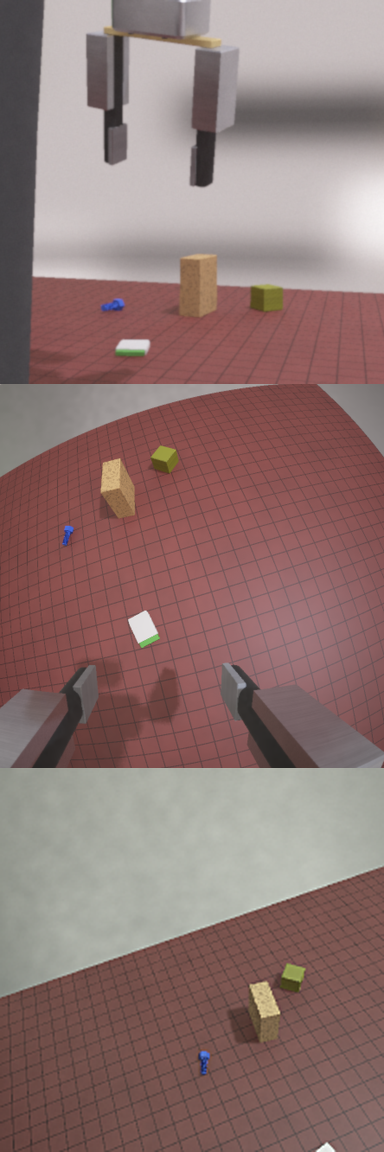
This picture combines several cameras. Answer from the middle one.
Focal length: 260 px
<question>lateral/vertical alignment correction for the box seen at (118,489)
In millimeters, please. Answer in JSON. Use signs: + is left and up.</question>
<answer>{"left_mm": 60, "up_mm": 200}</answer>
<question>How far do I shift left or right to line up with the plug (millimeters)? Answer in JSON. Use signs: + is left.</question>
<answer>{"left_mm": 20}</answer>
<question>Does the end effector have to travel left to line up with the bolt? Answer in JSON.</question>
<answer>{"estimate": true}</answer>
